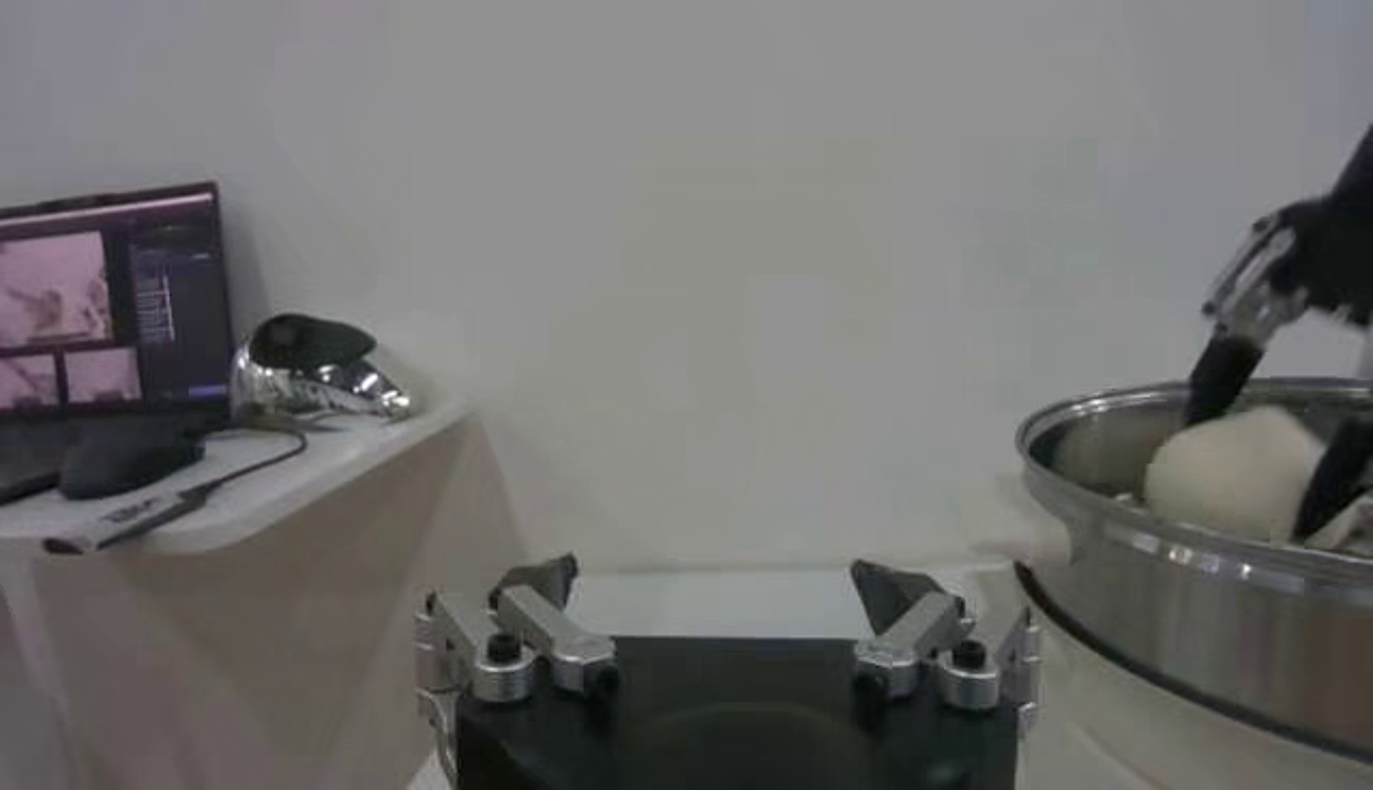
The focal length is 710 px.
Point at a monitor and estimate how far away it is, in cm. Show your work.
Pixel: (114, 288)
Endpoints: (99, 196), (121, 410)
Span in the image = √((121 − 99)² + (410 − 196)²) = 215 px
Real span ≈ 23.5 cm
Distance from the camera = focal length × real span ÷ span in the image = 710 × 23.5 ÷ 215 = 77.6 cm
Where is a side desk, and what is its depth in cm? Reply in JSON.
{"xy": [241, 490], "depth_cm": 50.8}
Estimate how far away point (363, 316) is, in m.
0.77
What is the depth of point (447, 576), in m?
0.81
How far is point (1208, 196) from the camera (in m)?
0.62
